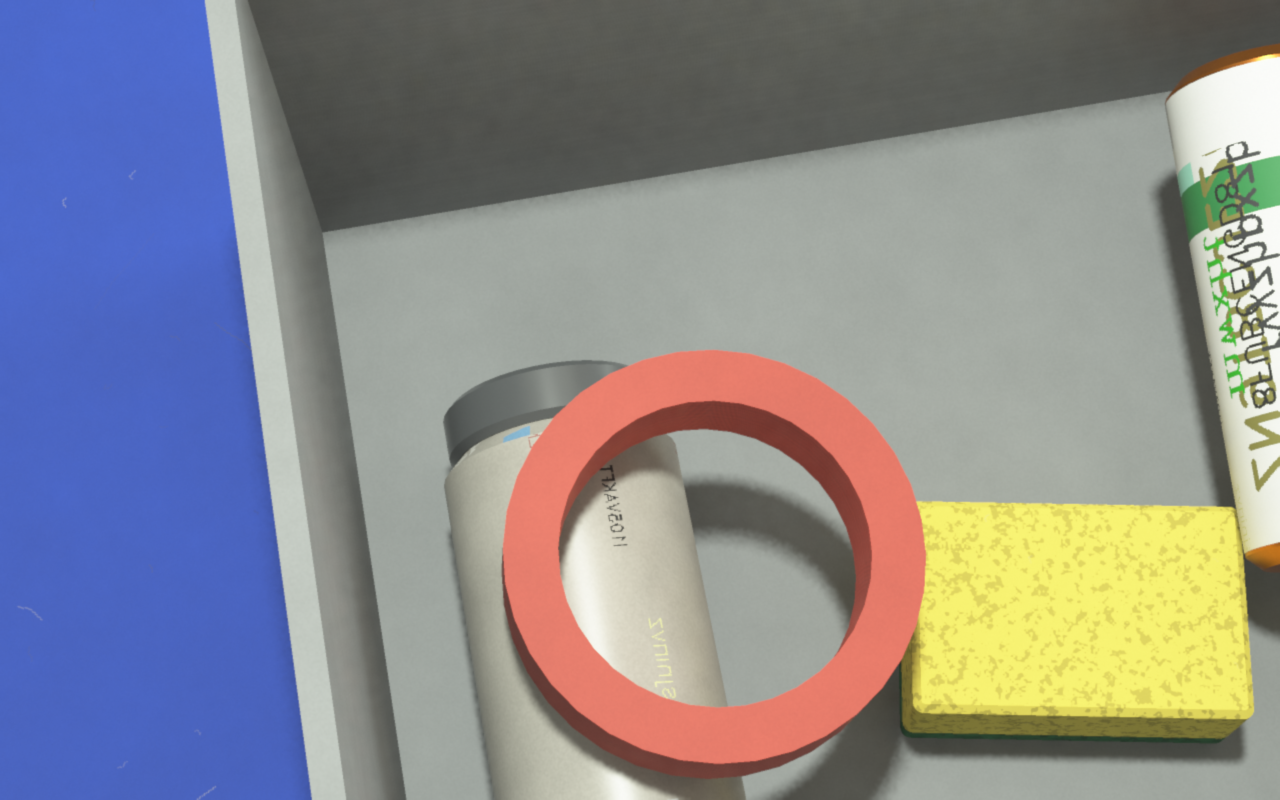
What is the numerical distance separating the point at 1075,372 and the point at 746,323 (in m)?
0.096

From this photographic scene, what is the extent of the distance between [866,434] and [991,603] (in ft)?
0.227

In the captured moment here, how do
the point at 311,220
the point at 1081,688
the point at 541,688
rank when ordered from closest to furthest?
the point at 541,688 < the point at 1081,688 < the point at 311,220

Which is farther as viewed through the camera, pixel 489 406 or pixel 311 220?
pixel 311 220

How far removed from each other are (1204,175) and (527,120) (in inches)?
7.21

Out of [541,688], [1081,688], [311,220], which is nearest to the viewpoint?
[541,688]

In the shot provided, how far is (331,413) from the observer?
585 mm

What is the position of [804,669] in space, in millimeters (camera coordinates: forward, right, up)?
(628, 45, -74)

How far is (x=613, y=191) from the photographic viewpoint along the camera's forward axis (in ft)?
2.222

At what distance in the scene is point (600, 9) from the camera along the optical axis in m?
0.580

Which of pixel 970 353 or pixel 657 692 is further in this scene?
pixel 970 353

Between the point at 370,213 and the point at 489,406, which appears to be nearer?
the point at 489,406

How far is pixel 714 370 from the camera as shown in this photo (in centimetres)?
56.3

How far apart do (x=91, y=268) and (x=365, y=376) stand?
90 millimetres

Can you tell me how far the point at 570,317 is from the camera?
2.177 ft

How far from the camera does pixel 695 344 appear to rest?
0.661 metres

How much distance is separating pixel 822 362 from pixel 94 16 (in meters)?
0.249

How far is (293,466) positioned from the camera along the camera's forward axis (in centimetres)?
47.2

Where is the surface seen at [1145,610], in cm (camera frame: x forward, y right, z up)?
(59.8, 13.3, -5.5)

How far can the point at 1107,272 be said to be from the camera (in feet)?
2.192

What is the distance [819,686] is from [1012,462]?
0.135m

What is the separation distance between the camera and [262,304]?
485mm

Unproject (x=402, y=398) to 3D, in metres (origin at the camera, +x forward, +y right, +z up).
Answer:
(0.655, -0.068, 0.000)
